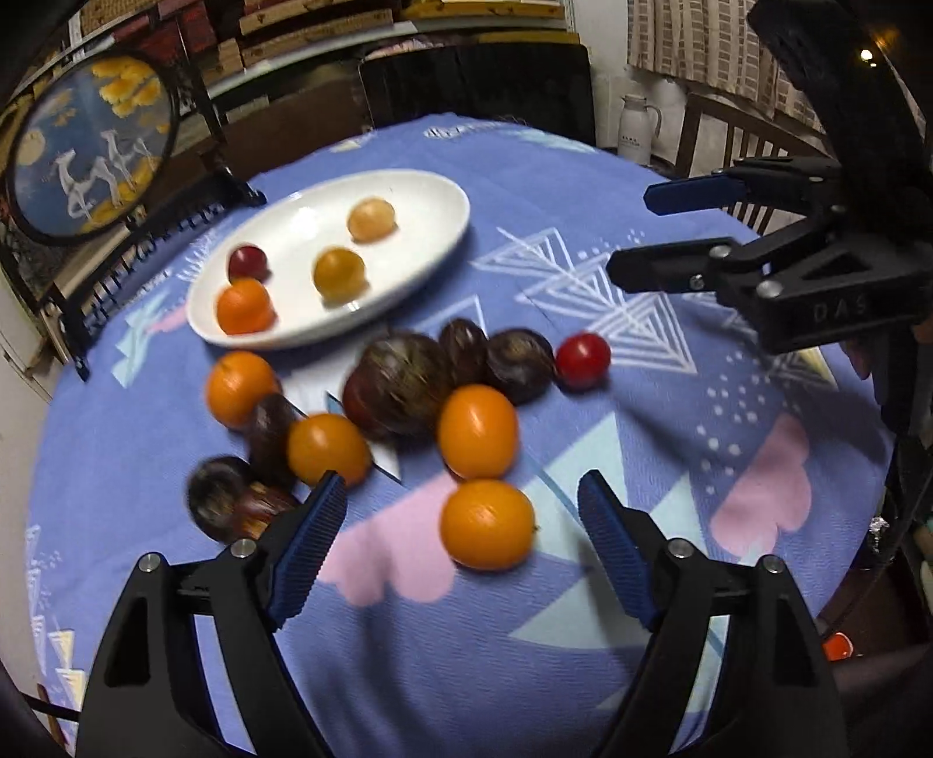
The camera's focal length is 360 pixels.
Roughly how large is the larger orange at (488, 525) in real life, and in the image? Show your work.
Actual size ≈ 3.5 cm
Edges: (439, 525), (535, 525)
Size in pixels = 535 − 439 = 96 px
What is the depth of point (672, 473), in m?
0.14
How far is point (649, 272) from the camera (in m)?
0.12
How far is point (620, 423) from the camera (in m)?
0.17
